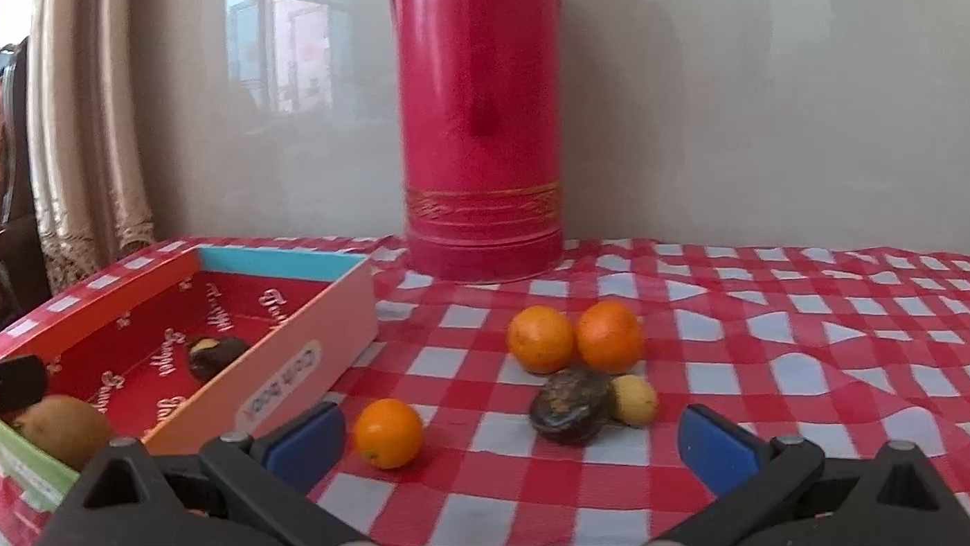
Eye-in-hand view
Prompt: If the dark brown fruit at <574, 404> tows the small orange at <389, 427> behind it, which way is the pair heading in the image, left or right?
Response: Right

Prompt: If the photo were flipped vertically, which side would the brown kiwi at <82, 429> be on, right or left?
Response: Left

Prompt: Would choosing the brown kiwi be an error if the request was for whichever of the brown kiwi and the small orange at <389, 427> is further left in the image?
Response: No

